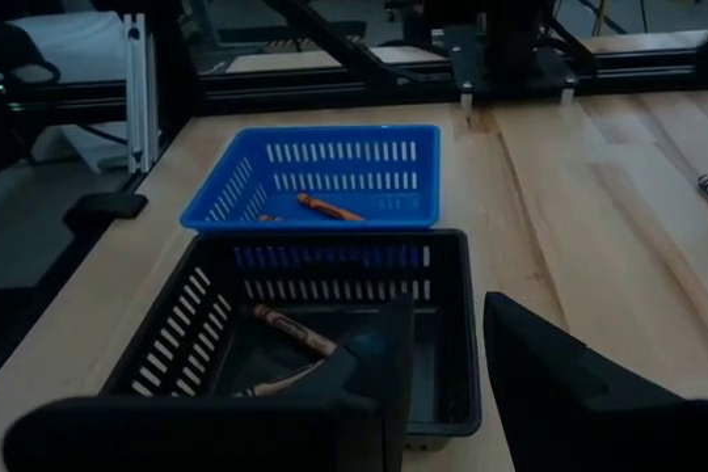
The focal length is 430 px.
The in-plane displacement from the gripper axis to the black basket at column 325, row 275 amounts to 59 millimeters to the left and 54 millimeters down.
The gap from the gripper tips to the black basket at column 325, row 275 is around 155 millimeters.
